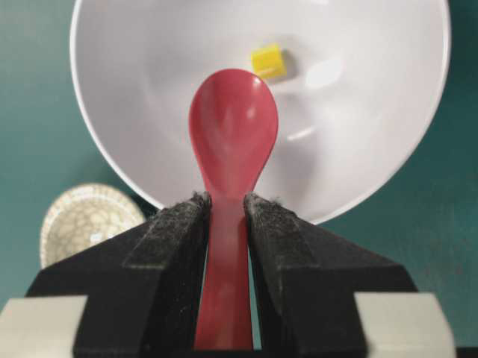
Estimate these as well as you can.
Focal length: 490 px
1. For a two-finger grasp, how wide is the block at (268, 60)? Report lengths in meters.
I'd say 0.015 meters.
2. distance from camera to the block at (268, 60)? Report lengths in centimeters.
It's roughly 23.3 centimeters from the lens.
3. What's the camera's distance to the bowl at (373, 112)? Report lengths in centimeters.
21.7 centimeters, roughly.
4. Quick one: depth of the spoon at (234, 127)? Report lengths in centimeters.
About 18.7 centimeters from the camera.
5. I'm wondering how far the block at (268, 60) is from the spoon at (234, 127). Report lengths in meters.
The distance is about 0.062 meters.
